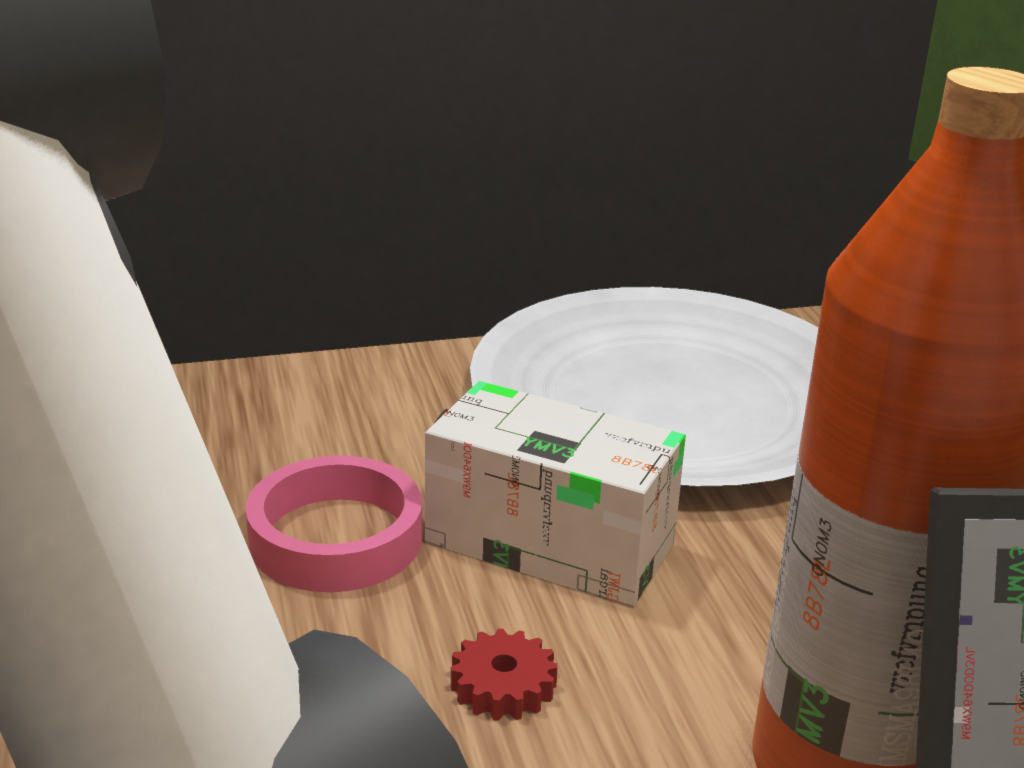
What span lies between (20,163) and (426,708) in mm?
144

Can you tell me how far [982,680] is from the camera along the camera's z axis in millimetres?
438

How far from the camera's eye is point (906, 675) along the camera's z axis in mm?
517

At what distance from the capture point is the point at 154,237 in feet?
3.789

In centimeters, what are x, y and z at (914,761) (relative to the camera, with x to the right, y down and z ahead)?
(16.4, 15.4, 54.1)

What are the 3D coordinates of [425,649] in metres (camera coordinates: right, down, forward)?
(-0.043, 0.131, 0.654)

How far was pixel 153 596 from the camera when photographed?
266mm

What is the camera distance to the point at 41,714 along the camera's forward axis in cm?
26.4

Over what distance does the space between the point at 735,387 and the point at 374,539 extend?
0.305 metres

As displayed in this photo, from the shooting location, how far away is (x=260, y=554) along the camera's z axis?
699 millimetres

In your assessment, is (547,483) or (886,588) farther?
(547,483)

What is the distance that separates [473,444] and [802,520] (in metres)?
0.213

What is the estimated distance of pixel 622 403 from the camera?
2.835 ft

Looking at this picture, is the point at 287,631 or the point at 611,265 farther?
the point at 611,265

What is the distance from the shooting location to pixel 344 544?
68.8 centimetres

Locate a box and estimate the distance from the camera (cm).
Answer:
[553,490], 67.5 cm

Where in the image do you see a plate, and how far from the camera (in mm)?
(668,371), 904 mm

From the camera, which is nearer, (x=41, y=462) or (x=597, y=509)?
(x=41, y=462)

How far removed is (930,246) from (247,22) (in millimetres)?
772
